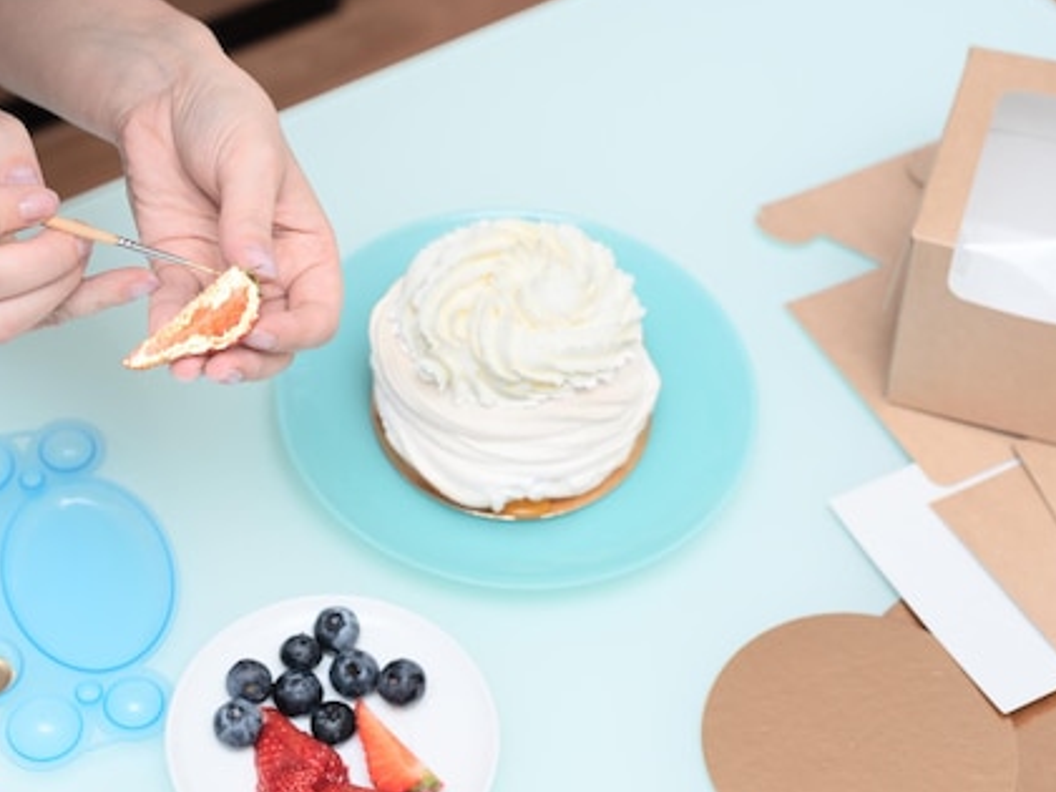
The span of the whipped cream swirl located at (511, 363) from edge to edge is 10.9 cm.
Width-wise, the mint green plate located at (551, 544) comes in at 18.9 cm.
